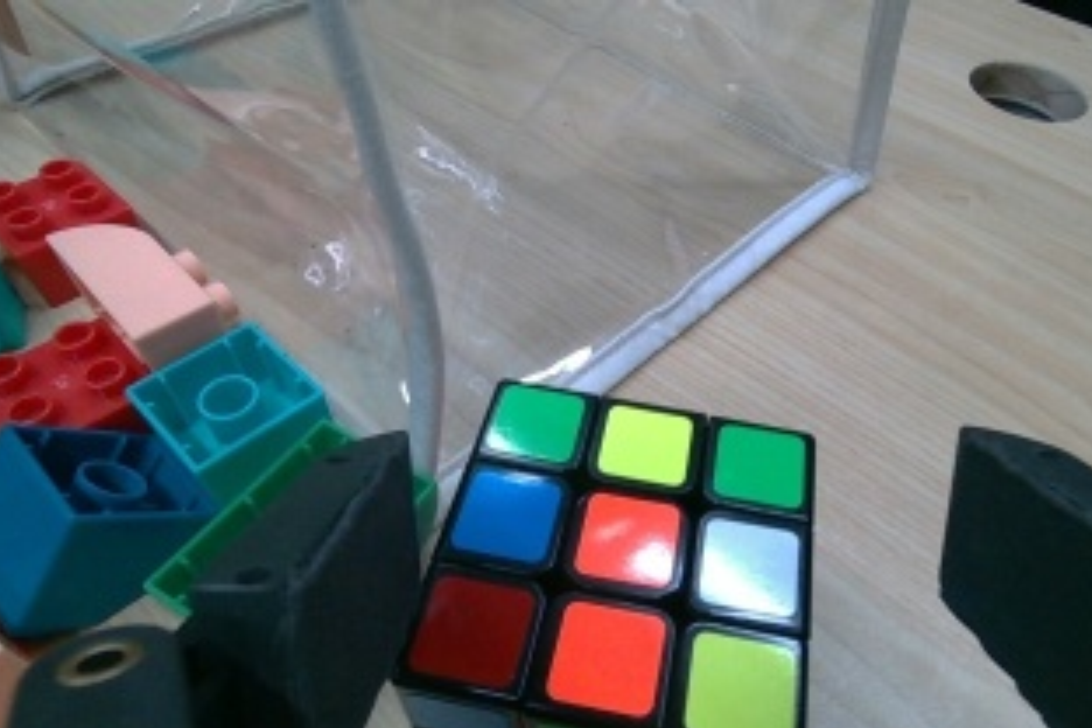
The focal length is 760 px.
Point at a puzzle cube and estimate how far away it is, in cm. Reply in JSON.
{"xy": [617, 589], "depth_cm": 10.8}
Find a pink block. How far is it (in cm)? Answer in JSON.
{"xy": [169, 309], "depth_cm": 17.2}
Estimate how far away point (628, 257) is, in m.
0.240
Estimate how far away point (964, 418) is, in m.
0.208
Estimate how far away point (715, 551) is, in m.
0.112
